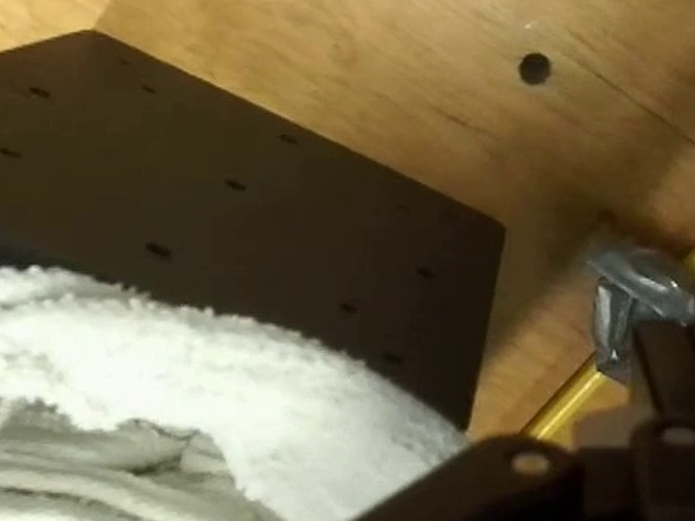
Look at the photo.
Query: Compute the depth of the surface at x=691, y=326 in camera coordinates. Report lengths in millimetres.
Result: 158
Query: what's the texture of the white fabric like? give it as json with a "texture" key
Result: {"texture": "fuzzy"}
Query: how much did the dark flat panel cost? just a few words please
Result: can't tell from the photo
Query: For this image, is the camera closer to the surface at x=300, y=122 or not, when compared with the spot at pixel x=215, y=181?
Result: Nope.
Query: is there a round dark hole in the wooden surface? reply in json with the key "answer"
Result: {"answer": "yes"}
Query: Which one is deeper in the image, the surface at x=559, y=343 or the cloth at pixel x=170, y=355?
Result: surface at x=559, y=343
